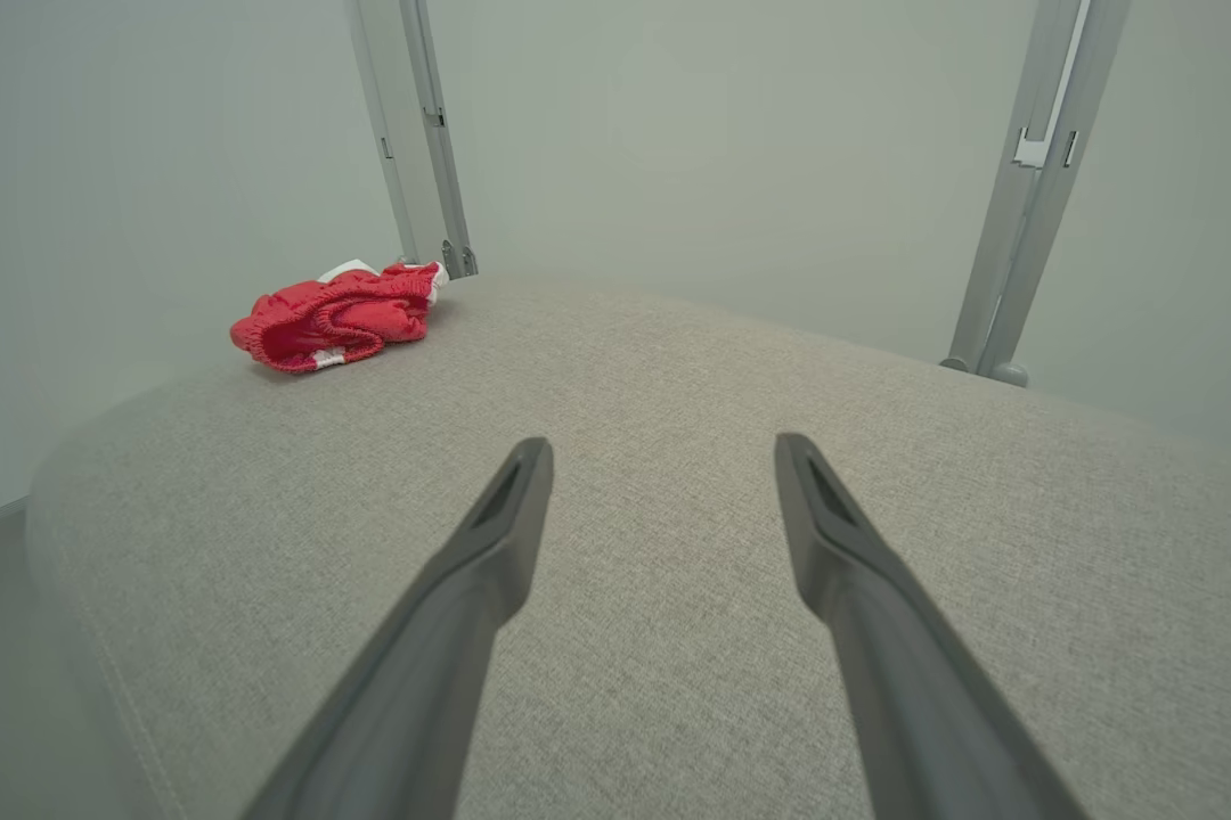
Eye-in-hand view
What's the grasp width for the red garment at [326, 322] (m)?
0.066 m.

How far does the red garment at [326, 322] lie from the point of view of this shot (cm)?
44.2 cm.

